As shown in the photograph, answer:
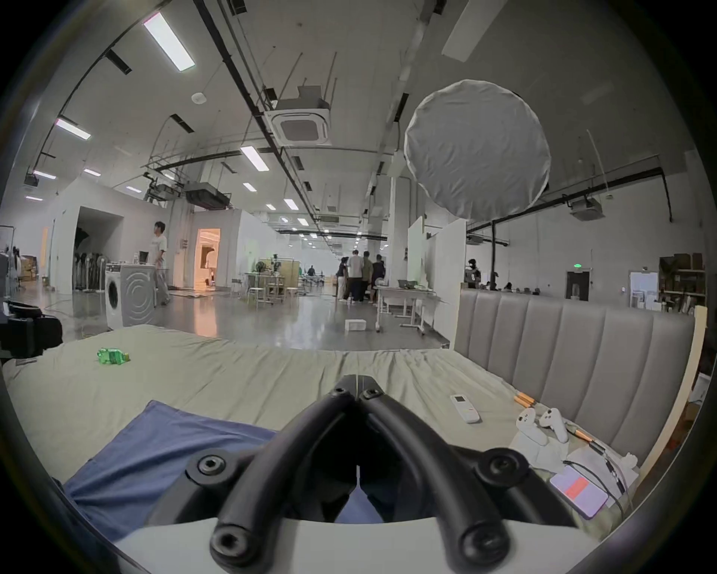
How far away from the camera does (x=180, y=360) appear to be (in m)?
0.627

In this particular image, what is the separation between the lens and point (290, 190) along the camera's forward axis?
7.105m

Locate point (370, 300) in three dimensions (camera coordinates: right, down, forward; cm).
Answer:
(38.4, 45.5, 708.6)

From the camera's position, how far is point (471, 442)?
37.5 cm

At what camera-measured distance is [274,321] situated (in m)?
3.701

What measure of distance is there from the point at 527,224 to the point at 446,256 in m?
7.526

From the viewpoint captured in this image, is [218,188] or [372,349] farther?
[218,188]

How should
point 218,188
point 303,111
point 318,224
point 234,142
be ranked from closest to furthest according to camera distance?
point 303,111
point 234,142
point 218,188
point 318,224

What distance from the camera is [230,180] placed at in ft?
20.457

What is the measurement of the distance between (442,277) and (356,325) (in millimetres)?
1619

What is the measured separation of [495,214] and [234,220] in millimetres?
7674

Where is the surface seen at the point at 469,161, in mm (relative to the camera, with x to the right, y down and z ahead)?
(609, -685, 927)

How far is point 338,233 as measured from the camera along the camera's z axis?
25.661 feet

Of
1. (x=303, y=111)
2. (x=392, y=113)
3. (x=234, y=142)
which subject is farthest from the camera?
(x=234, y=142)

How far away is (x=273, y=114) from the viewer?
93.05 inches

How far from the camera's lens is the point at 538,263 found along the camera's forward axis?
21.917ft

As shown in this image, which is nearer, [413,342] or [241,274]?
[413,342]

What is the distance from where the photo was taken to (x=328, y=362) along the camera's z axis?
2.879ft

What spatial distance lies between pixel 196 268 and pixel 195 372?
7802mm

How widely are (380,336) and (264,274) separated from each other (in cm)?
435.5

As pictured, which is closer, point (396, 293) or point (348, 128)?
point (396, 293)

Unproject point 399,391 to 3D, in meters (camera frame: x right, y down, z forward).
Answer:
(0.136, 0.352, 0.655)

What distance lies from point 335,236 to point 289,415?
24.815 ft
